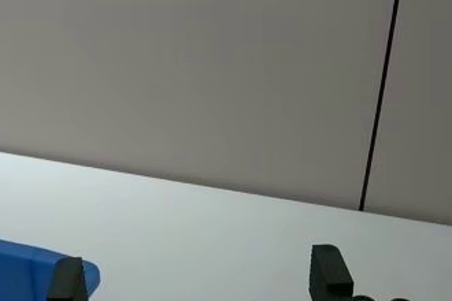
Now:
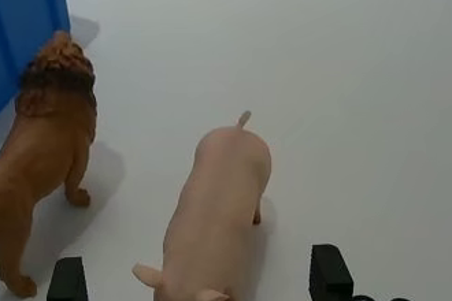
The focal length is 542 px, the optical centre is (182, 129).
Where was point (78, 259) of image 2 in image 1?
out of view
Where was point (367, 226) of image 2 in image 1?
out of view
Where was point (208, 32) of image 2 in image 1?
out of view
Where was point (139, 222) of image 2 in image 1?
out of view
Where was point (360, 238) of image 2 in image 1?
out of view
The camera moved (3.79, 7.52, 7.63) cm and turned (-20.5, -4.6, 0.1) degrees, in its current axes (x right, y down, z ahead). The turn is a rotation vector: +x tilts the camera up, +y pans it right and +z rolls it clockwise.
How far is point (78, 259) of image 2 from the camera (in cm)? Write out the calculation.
In image 1: out of view, so can't triangulate
Depth ≈ 16.9 cm
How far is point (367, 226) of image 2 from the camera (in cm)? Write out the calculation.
In image 1: out of view, so can't triangulate
Depth ≈ 23.4 cm
